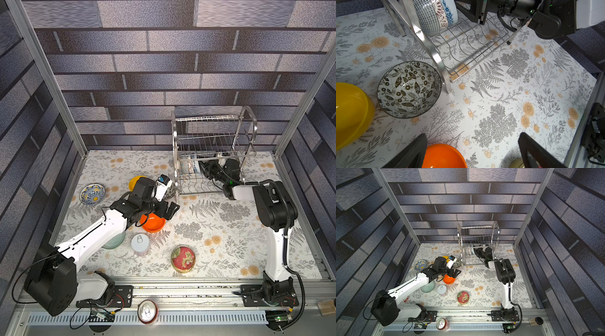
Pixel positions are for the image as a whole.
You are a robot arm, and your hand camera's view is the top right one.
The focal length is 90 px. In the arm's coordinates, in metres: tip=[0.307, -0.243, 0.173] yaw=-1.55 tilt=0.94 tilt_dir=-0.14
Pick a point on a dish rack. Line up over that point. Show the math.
Dish rack: at (423, 39)
Spot straight below the gripper: (458, 134)
Offset right in the image ≈ -0.074 m
Offset up in the image ≈ 0.125 m
Image right, in the arm's axes = (cos(yaw), sin(yaw)) = (cos(-1.55), sin(-1.55)) = (0.021, -1.000)
Image up, in the arm's axes = (-sin(yaw), cos(yaw)) = (1.000, 0.021)
Move = offset right * image right + offset up * image up = -0.074 * (0.021, -1.000) + 0.125 * (1.000, 0.021) = (0.123, 0.077) m
Goal = tip + move = (0.307, -0.243) + (0.123, 0.077) = (0.430, -0.166) m
Distance to move = sqrt(0.123^2 + 0.077^2) = 0.145 m
Lined up already (within 0.02 m)? 0.145 >= 0.02, so no
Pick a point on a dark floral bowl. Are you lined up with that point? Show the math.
Dark floral bowl: at (409, 90)
Spot straight below the gripper: (458, 134)
Offset right in the image ≈ -0.131 m
Offset up in the image ≈ 0.095 m
Image right, in the arm's axes = (cos(yaw), sin(yaw)) = (cos(-1.55), sin(-1.55)) = (0.021, -1.000)
Image up, in the arm's axes = (-sin(yaw), cos(yaw)) = (1.000, 0.021)
Move = offset right * image right + offset up * image up = -0.131 * (0.021, -1.000) + 0.095 * (1.000, 0.021) = (0.092, 0.133) m
Goal = tip + move = (0.307, -0.243) + (0.092, 0.133) = (0.399, -0.110) m
Distance to move = sqrt(0.092^2 + 0.133^2) = 0.162 m
Lined up (within 0.02 m)? 0.162 >= 0.02, so no
